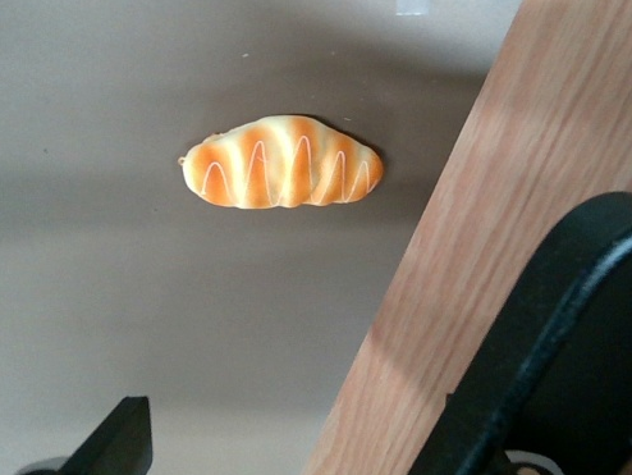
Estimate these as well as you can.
Q: is the spot at pixel x=145, y=22 closer than 0.49 m to the camera
Reply YES or NO.
A: YES
Q: How far into the scene is the spot at pixel x=558, y=123, counting from the camera? Answer in metres.
A: ~0.137 m
Q: What's the as-the-crow-flies distance from the spot at pixel x=544, y=74 to the spot at pixel x=558, y=123? Answer in metres.
A: ~0.017 m
Q: How far is the spot at pixel x=109, y=71 from where the picture was taken? Answer in metres.
A: ~0.295 m
Q: I want to know how far the spot at pixel x=207, y=245 is from the spot at pixel x=145, y=22. Answer in metres.
A: ~0.153 m
